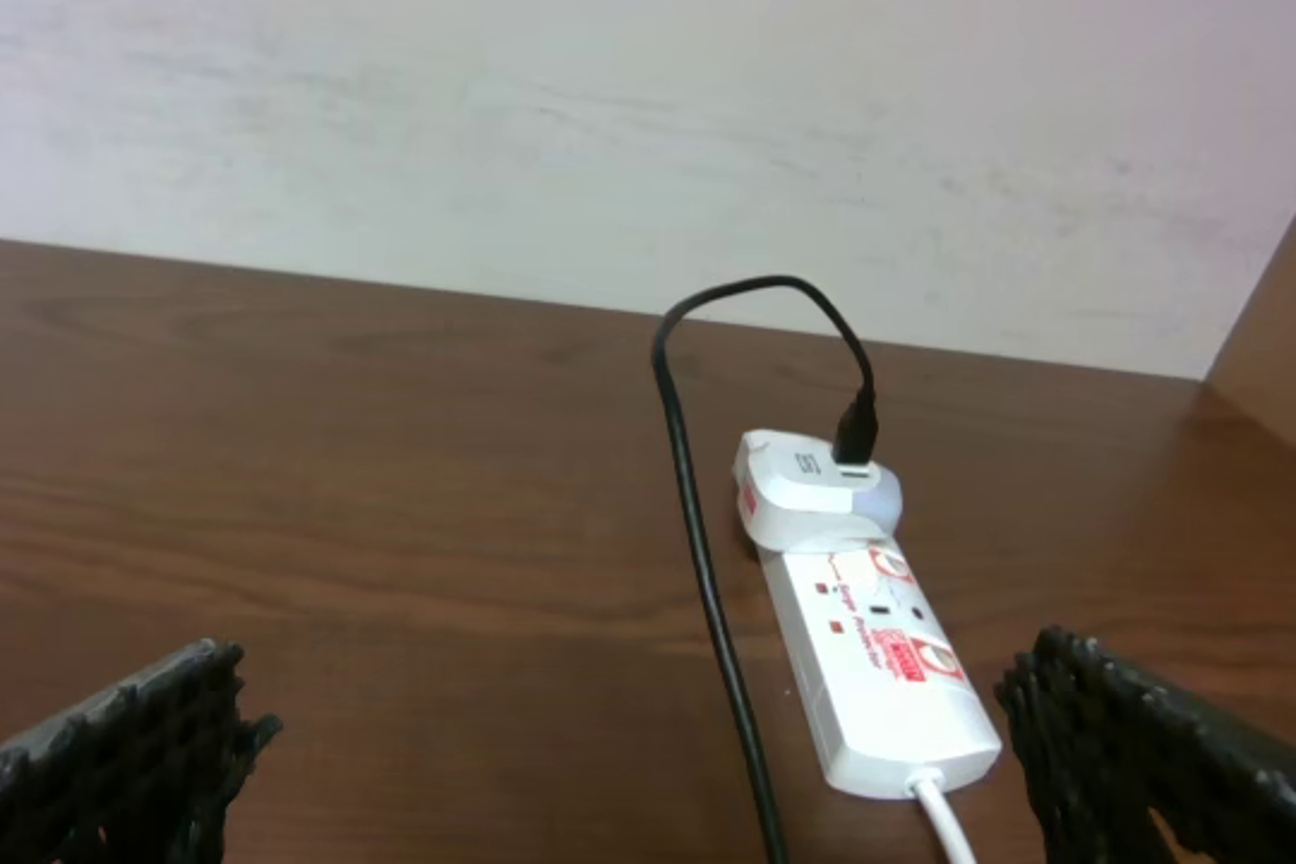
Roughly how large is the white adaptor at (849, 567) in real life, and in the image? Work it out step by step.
Actual span ≈ 15.5 cm
Endpoints: (808, 438), (922, 790)
Span in pixels = √((922 - 808)² + (790 - 438)²) = 370 px
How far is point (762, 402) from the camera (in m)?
0.510
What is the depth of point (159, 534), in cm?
34.0
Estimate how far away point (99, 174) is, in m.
0.546
